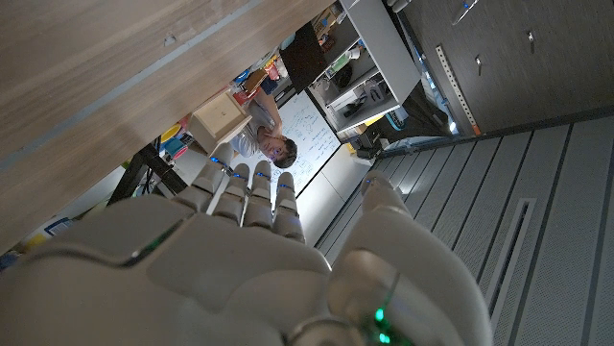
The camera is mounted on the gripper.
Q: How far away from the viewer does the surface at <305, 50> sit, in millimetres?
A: 883 mm
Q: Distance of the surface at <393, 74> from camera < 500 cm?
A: yes
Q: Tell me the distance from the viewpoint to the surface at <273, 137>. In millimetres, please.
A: 1423 mm
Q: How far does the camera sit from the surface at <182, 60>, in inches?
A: 12.6 in
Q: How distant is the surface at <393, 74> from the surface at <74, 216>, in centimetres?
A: 226.0 cm
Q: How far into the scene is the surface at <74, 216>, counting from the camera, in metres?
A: 0.714 m
